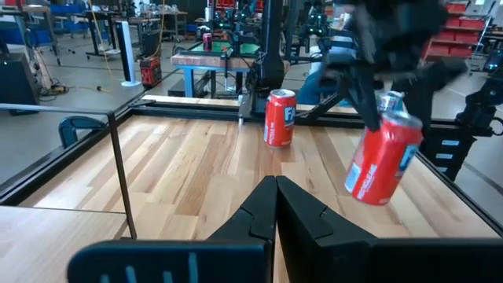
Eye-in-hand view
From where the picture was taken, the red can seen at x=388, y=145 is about 30 centimetres away.
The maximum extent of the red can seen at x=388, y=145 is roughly 13 centimetres.
